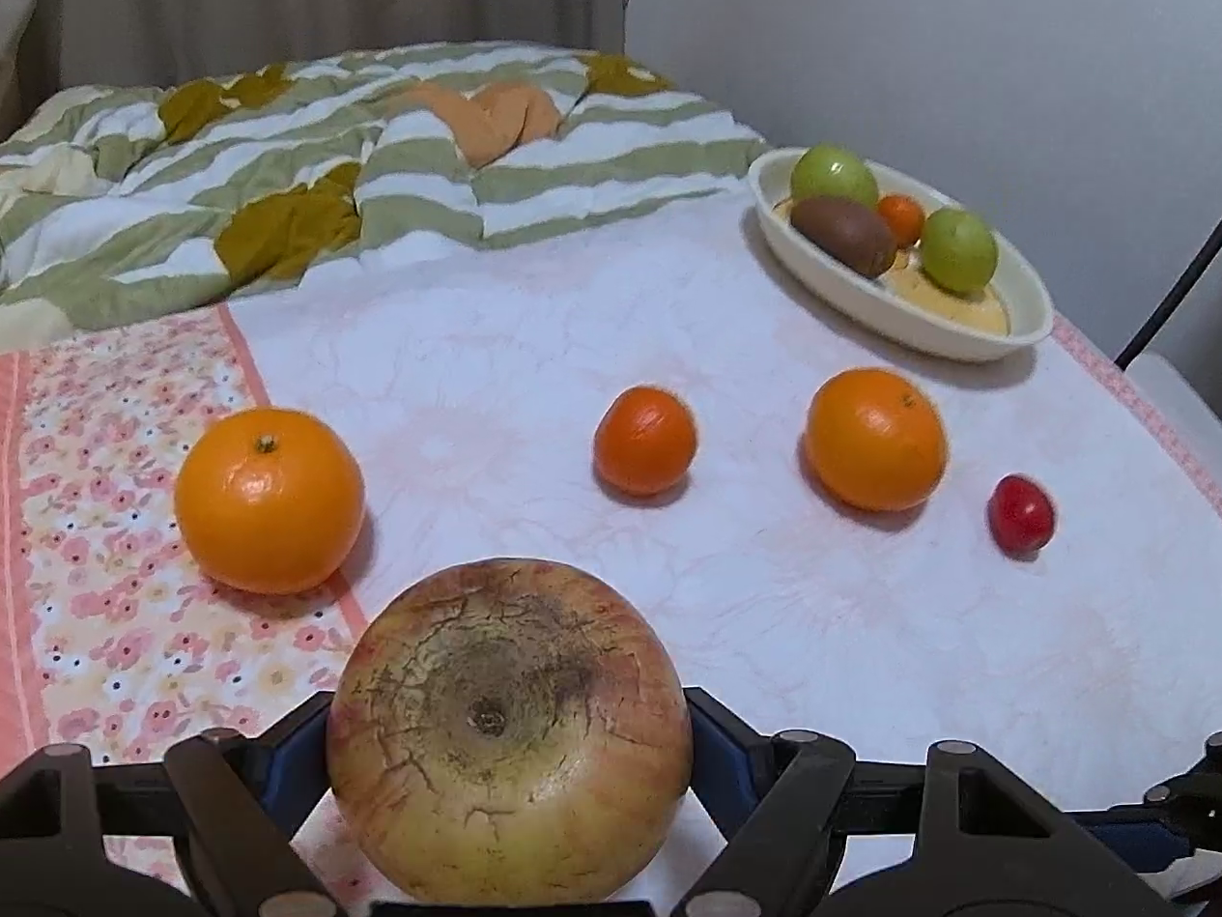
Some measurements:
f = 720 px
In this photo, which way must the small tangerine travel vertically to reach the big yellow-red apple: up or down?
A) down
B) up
A
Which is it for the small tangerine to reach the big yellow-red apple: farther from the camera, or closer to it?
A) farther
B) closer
B
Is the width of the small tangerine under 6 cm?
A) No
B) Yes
B
